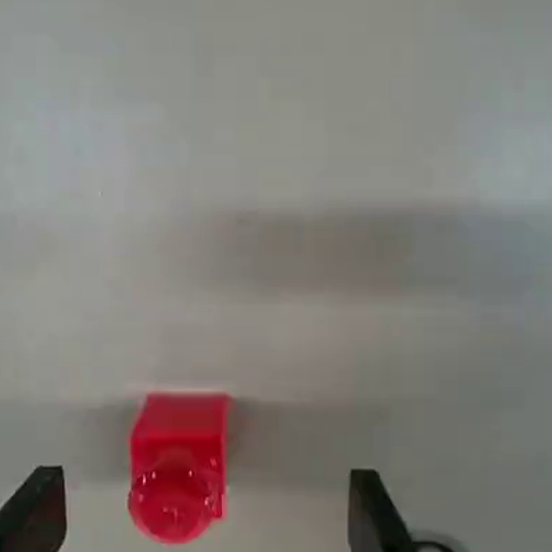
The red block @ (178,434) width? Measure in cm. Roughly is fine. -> Somewhere near 3 cm.
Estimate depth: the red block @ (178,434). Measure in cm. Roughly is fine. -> The camera is 17 cm from the red block @ (178,434).
